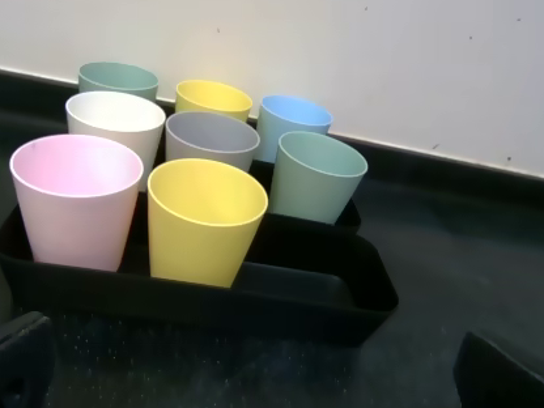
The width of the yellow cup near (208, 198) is 6.4 centimetres.
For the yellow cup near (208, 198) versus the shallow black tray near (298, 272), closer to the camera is the yellow cup.
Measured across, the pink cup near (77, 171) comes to 6.6 centimetres.
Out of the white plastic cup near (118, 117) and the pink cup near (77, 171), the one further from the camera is the white plastic cup.
